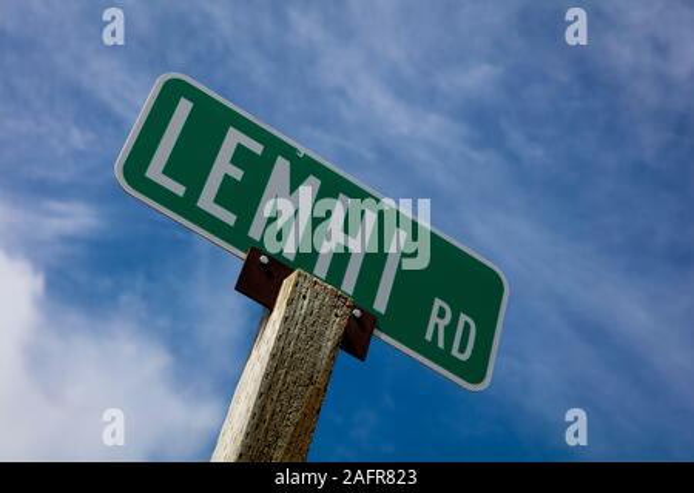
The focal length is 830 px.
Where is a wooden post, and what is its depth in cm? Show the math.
Pixel: (286, 375)
Endpoints: (250, 459), (323, 282)
Apparent size = sqrt((323 - 250)^2 + (459 - 282)^2) = 191 px
Physical size: about 24.1 cm
Depth = focal length * physical size / apparent size = 830 * 24.1 / 191 = 104.7 cm
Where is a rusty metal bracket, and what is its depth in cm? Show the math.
Pixel: (267, 291)
Endpoints: (242, 267), (370, 341)
Apparent size = sqrt((370 - 242)^2 + (341 - 267)^2) = 148 px
Physical size: about 20.6 cm
Depth = focal length * physical size / apparent size = 830 * 20.6 / 148 = 115.5 cm
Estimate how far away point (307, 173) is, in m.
1.271
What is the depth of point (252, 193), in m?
1.218
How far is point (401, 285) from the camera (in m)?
1.283
